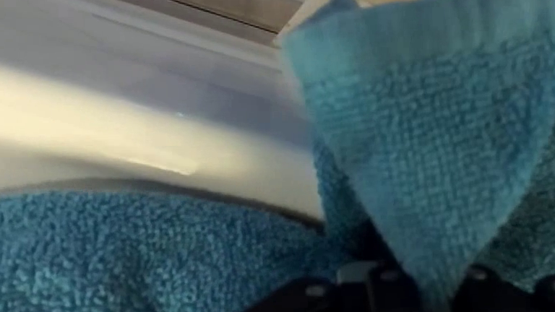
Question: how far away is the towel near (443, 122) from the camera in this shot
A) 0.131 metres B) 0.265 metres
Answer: A

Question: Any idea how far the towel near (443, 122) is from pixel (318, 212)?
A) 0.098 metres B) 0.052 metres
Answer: B

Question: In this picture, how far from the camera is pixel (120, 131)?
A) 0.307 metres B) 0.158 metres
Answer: B

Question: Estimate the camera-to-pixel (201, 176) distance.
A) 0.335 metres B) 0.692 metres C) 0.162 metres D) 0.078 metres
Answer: C

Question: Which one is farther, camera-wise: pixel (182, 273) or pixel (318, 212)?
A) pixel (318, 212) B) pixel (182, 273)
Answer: A

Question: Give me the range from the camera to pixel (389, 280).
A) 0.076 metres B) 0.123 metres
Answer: B

